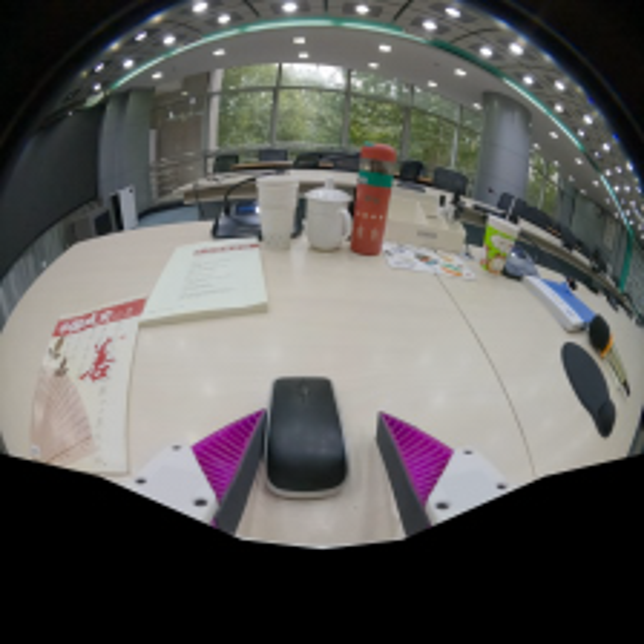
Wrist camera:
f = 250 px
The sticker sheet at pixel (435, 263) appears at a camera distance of 0.49 m.
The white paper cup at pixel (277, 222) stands 0.08 m high.
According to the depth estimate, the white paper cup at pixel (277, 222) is 0.44 m from the camera.
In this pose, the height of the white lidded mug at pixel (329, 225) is 0.11 m.
